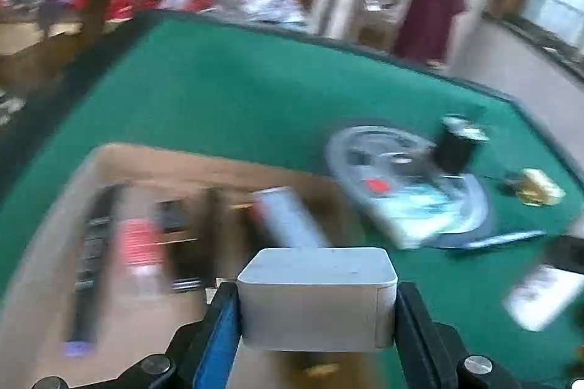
Jaw opening for the white square charger located at <317, 298>, in inches?
1.8
Is the white square charger located at <317, 298> nearer to the camera than the open cardboard box located at <137, 340>, or the other way round?
white square charger
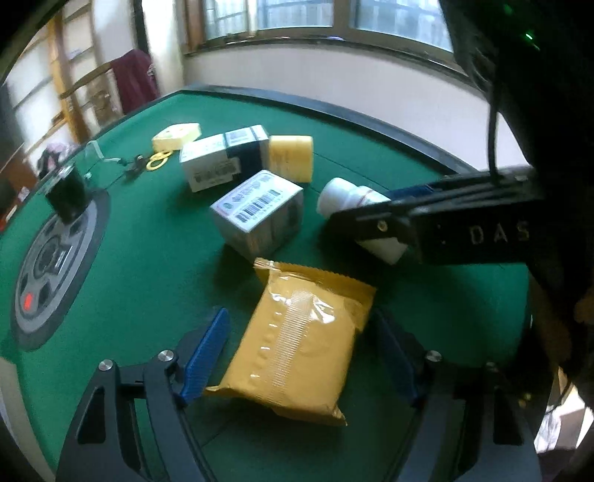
Jaw opening for the grey barcode box located at <260, 211>, in inches?
2.3
Is the yellow jar located at <290, 158> nearer to the camera than the yellow foil packet located at <301, 334>, or the other way round?
yellow foil packet
